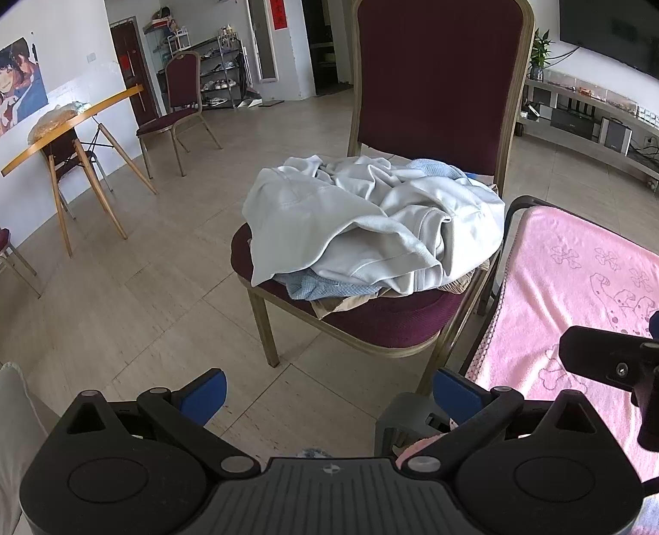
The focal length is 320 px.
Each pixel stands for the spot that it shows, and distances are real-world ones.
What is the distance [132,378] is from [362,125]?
3.260 ft

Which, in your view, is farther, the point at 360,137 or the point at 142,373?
the point at 142,373

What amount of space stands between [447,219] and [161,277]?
1.192 meters

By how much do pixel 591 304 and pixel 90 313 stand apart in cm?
164.3

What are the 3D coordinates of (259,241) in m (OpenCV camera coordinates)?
(-0.085, -0.032, 0.383)

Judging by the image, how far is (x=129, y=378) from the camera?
0.848 m

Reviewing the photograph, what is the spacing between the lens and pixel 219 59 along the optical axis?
113.22 inches

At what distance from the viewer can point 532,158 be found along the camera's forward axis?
1662 mm

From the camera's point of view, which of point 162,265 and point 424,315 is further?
point 162,265

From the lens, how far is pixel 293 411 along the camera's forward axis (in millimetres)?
738

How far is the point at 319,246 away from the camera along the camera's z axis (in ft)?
0.998

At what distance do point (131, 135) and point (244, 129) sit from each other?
122.8 centimetres

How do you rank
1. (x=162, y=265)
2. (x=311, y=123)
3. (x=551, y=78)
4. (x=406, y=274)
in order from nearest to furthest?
(x=406, y=274) → (x=162, y=265) → (x=551, y=78) → (x=311, y=123)

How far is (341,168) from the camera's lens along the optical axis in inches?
14.58

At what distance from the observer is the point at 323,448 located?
0.662 metres

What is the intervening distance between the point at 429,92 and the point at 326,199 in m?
0.417

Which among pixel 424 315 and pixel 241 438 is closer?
pixel 424 315

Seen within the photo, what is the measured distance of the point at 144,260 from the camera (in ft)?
4.252

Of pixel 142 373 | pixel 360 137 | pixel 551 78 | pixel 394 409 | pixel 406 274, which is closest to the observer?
pixel 406 274

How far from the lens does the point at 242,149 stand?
211.1 cm

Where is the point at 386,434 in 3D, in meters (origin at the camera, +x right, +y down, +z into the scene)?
(0.081, 0.233, 0.401)

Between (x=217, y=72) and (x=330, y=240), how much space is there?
368.9cm

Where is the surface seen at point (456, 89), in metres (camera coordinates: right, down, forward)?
(0.244, -0.353, 0.521)
